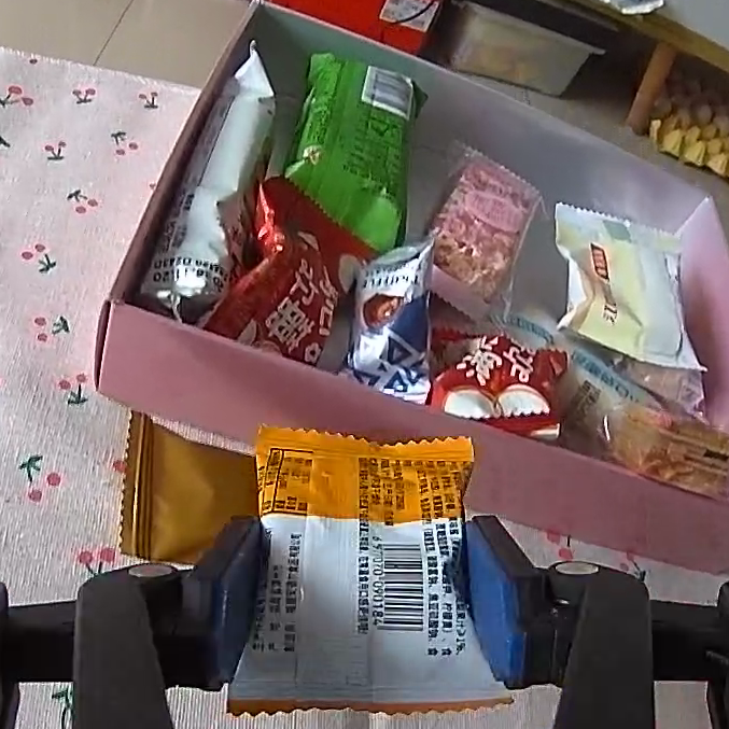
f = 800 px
> Someone says the yellow packet seen at (359, 616) is nearer to the camera than the green packet seen at (353, 135). Are they right?
yes
> Suppose both were swapped for identical balls at the same spots. Which ball would appear tinier, the red packet seen at (281, 305) or the yellow packet seen at (359, 616)?
the red packet
